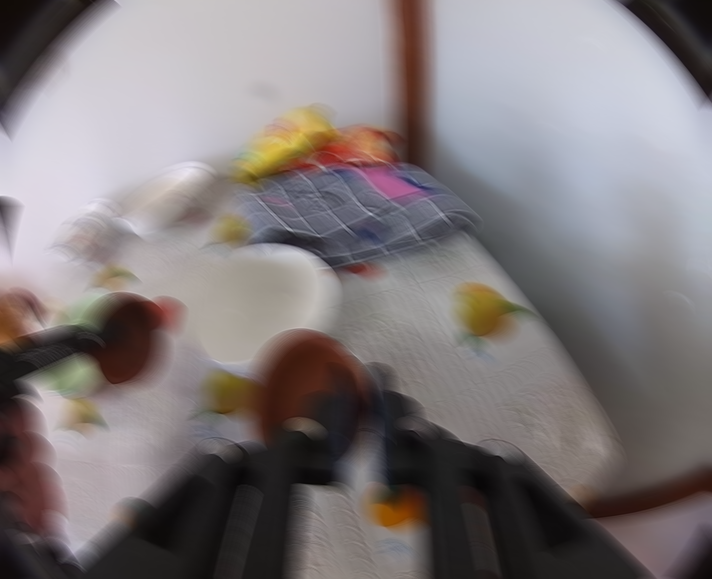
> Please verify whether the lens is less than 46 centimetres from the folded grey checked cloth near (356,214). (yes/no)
Yes
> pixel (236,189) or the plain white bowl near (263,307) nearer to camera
The plain white bowl near (263,307)
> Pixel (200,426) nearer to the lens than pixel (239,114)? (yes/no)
Yes
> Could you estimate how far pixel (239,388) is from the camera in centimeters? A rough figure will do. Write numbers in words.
Twenty-two centimetres
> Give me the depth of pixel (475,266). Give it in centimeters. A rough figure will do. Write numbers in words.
Twenty-nine centimetres
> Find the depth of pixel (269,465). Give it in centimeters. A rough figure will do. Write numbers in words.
Six centimetres
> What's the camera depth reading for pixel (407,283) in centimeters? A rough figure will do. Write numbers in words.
Twenty-eight centimetres
